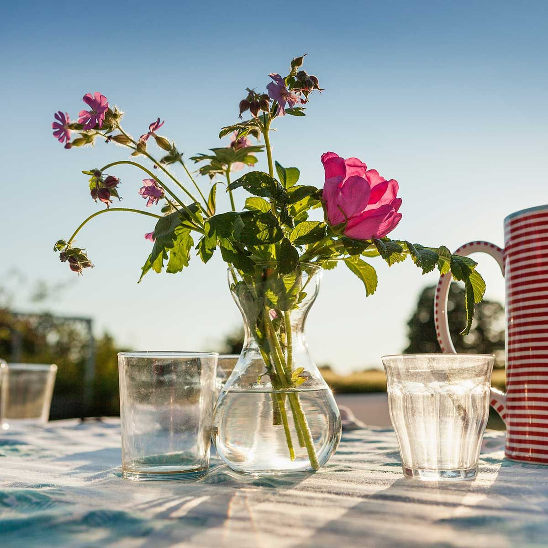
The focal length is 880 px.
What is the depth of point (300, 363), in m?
0.63
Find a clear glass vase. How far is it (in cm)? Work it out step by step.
Position in the image: (276, 380)
Endpoints: (276, 263), (276, 473)
Apparent span = 473 − 263 = 210 px
Actual span ≈ 14.9 cm
Depth = focal length × actual span / apparent span = 880 × 14.9 / 210 = 62.4 cm
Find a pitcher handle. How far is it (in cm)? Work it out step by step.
Position in the image: (444, 317)
Endpoints: (460, 246), (504, 421)
Apparent span = √((504 − 460)² + (421 − 246)²) = 180 px
Actual span ≈ 14.5 cm
Depth = focal length × actual span / apparent span = 880 × 14.5 / 180 = 70.9 cm
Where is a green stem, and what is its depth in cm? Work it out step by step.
Position in the image: (293, 398)
Endpoints: (265, 309), (316, 469)
Apparent span = √((316 − 265)² + (469 − 309)²) = 168 px
Actual span ≈ 11.7 cm
Depth = focal length × actual span / apparent span = 880 × 11.7 / 168 = 61.3 cm
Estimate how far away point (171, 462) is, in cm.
60.4
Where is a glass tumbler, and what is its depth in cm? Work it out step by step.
Position in the image: (166, 413)
Endpoints: (162, 479), (169, 351)
Apparent span = √((169 − 162)² + (479 − 351)²) = 128 px
Actual span ≈ 8.8 cm
Depth = focal length × actual span / apparent span = 880 × 8.8 / 128 = 60.5 cm
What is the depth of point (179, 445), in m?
0.60
